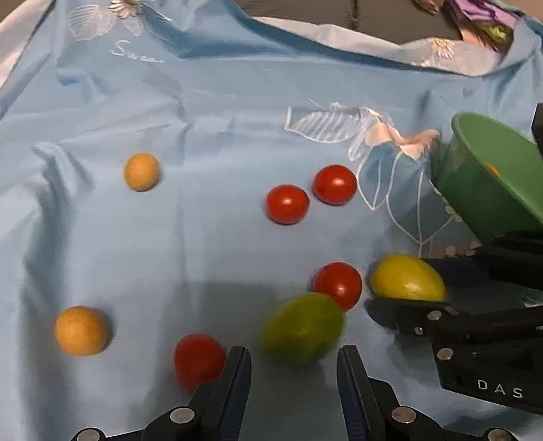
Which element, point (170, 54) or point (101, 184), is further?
point (170, 54)

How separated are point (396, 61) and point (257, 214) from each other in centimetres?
48.5

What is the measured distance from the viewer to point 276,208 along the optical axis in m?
0.210

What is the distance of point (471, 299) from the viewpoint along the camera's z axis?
0.172 meters

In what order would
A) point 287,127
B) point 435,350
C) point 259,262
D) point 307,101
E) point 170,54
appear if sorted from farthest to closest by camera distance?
point 170,54 → point 307,101 → point 287,127 → point 259,262 → point 435,350

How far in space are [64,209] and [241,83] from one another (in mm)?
268

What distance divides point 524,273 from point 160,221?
0.223 metres

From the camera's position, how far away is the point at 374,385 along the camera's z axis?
3.19 inches

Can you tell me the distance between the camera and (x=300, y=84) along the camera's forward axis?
1.333 feet

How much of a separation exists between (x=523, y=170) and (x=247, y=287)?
0.337 m

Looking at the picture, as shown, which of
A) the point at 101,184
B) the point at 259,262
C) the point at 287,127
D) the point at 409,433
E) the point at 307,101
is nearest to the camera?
the point at 409,433

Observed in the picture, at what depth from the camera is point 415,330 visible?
0.468ft

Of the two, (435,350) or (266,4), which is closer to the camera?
(435,350)

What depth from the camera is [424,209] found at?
0.219 m

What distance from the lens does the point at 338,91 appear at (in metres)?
0.409

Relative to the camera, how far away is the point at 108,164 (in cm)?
22.4

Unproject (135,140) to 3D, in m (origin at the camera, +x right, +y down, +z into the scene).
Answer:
(-0.104, -0.064, 0.229)

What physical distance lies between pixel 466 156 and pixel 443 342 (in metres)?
0.146

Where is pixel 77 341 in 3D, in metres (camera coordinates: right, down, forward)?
(-0.092, 0.052, 0.123)

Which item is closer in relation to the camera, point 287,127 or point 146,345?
point 146,345

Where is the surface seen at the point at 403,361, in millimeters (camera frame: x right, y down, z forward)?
(73, 76, 156)

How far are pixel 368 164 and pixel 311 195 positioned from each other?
0.071m

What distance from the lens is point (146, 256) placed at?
0.185 meters
